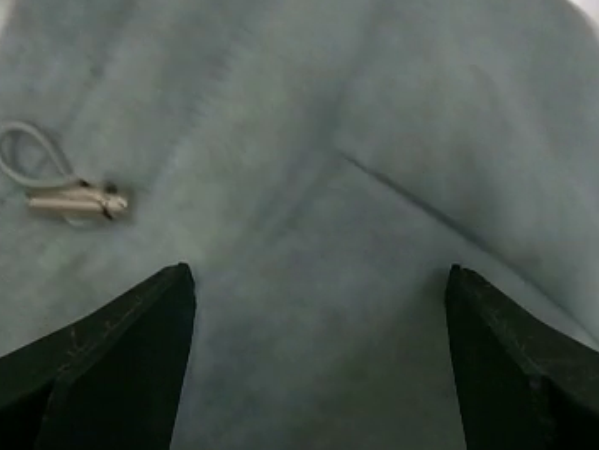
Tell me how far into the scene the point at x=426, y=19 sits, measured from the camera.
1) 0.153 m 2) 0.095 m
1

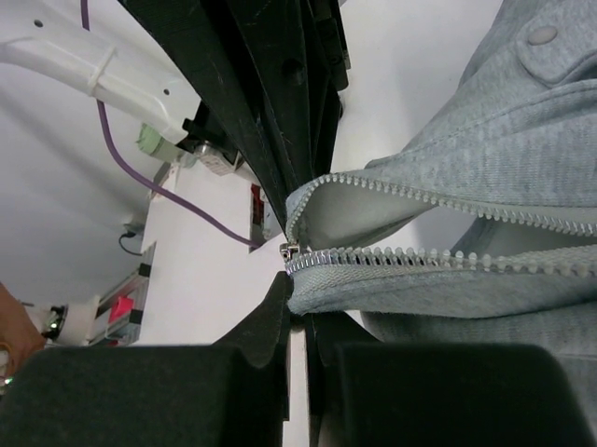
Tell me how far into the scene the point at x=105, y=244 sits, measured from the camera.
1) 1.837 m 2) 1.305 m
2

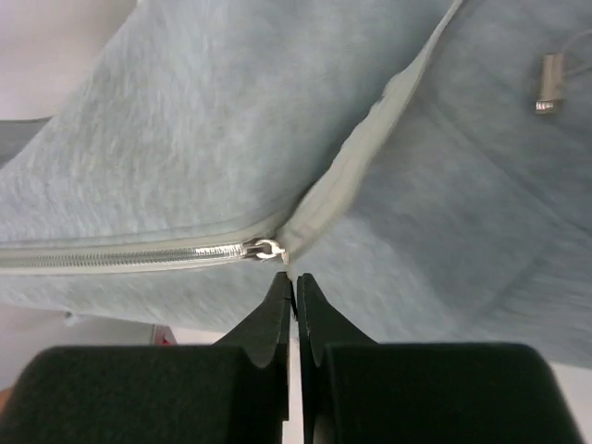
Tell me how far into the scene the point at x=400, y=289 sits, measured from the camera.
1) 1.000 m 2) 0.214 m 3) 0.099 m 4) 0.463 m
2

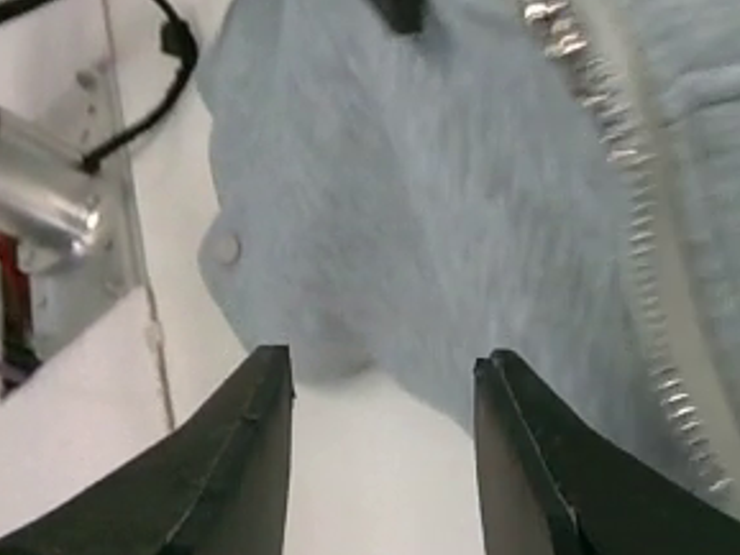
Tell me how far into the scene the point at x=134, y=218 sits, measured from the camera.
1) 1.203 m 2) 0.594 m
2

